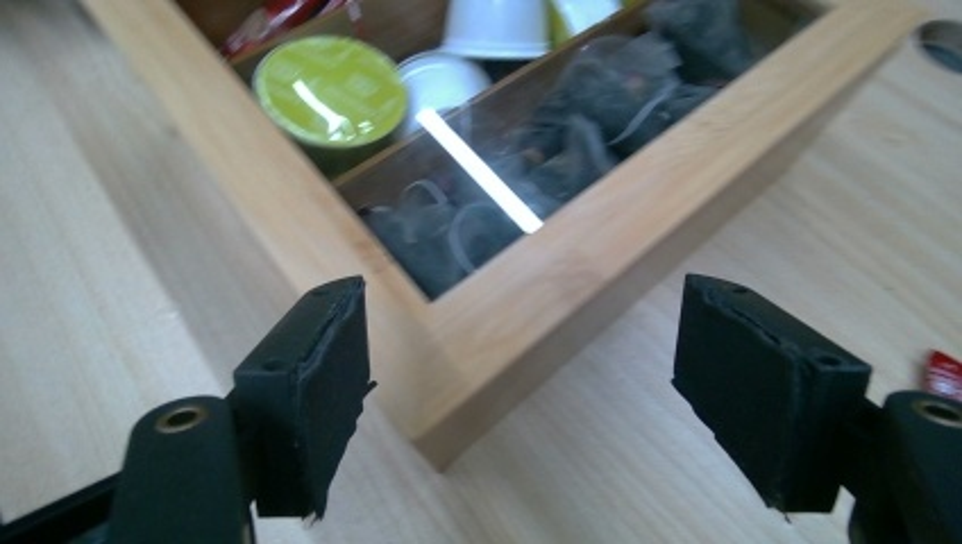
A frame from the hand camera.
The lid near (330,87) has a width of 0.052 meters.
